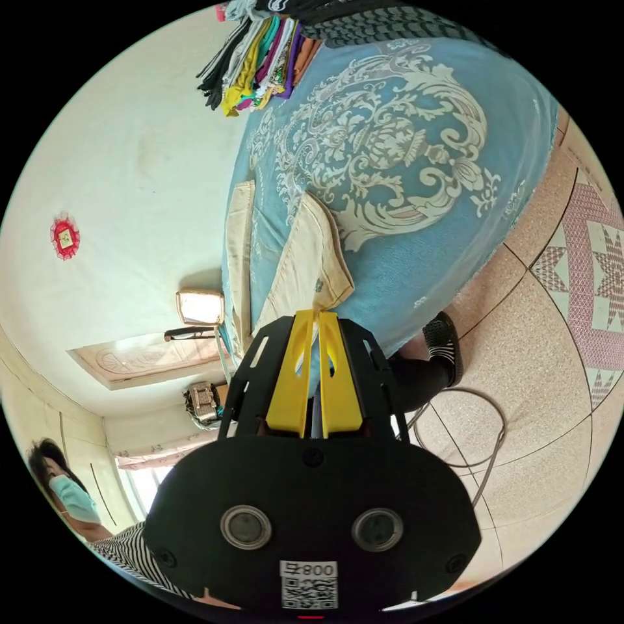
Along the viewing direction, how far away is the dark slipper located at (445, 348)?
Roughly 53.1 centimeters.
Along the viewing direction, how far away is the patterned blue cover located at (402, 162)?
Roughly 12.7 centimeters.
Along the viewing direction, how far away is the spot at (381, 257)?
Roughly 18.2 centimeters.
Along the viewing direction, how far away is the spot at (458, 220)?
Roughly 12.4 centimeters.
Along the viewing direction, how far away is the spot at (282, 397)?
Roughly 6.8 centimeters.
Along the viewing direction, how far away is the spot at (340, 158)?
Roughly 19.2 centimeters.
